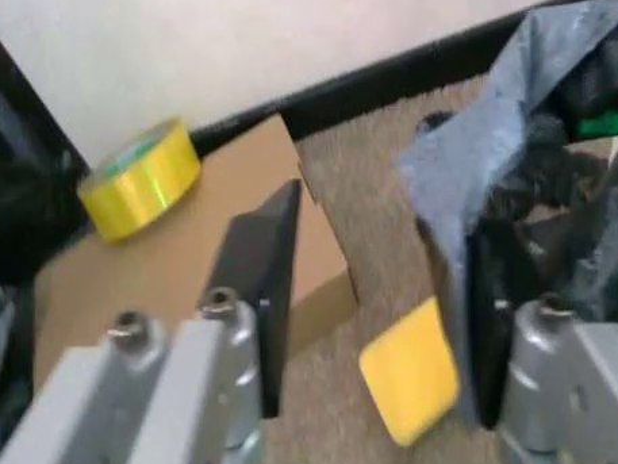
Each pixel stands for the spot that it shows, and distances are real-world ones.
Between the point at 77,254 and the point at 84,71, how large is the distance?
0.477 feet

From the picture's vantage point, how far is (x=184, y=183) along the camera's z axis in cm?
45.8

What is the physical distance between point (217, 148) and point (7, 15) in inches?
8.78

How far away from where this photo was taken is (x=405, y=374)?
355mm

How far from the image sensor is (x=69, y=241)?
50.1cm

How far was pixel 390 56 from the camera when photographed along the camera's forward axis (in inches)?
19.56

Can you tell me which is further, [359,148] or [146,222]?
[359,148]

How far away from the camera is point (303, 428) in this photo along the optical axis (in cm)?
38.9

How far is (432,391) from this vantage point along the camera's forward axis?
34.4 centimetres

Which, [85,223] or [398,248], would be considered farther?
[85,223]

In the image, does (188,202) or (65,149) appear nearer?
(188,202)

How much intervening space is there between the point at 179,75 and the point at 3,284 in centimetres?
22.8

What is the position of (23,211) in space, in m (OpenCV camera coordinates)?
(-0.290, -0.016, 0.462)

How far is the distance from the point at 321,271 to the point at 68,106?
12.71 inches

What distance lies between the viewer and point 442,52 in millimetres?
493

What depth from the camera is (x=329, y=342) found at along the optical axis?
0.419 meters

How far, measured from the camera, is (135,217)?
0.441 meters

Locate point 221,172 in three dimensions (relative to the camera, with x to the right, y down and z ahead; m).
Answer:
(-0.093, -0.048, 0.476)

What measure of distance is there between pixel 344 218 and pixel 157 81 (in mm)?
234

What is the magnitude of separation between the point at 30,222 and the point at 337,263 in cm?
32.6

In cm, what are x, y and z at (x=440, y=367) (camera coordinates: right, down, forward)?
(10.7, 8.2, 35.0)
